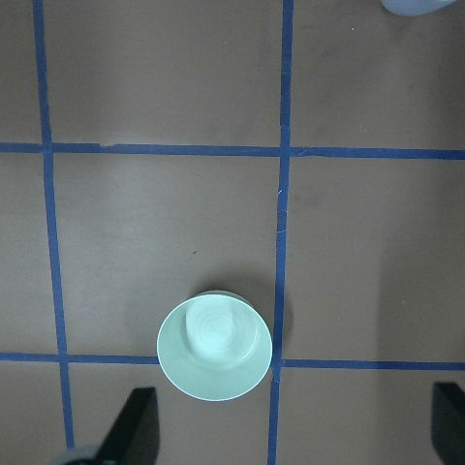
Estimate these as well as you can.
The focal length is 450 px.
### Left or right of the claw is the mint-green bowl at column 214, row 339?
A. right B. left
B. left

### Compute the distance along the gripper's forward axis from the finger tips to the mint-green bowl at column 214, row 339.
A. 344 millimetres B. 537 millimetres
A. 344 millimetres

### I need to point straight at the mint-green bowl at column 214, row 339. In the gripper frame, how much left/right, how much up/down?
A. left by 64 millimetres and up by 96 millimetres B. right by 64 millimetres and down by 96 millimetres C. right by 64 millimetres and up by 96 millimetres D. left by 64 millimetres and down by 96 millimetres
D. left by 64 millimetres and down by 96 millimetres

